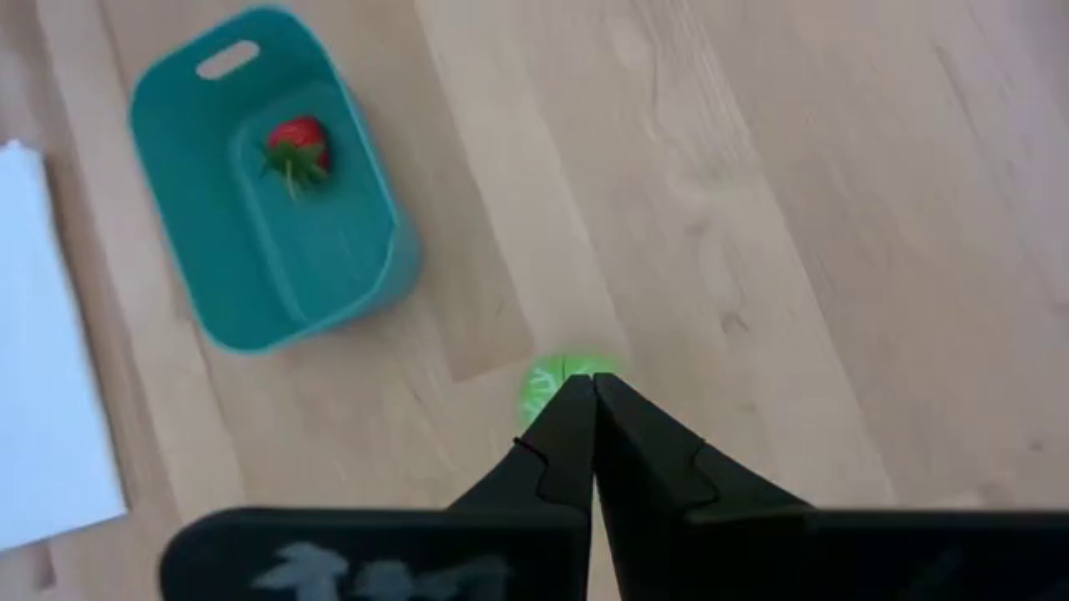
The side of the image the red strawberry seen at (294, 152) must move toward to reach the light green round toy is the right.
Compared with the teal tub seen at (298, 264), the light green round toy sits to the right in the photo.
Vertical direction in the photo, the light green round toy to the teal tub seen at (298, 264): up.
